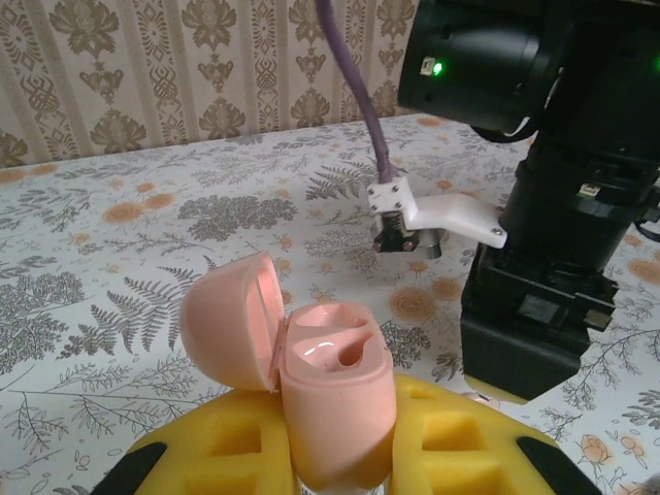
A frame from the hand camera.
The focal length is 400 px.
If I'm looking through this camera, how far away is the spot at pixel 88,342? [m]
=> 0.309 m.
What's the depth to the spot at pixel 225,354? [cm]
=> 6.6 cm.
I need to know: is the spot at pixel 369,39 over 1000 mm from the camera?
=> Nope.
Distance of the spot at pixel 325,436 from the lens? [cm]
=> 6.3 cm.
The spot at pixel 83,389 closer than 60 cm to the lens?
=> Yep.
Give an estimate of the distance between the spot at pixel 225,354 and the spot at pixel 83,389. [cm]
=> 27.8 cm.
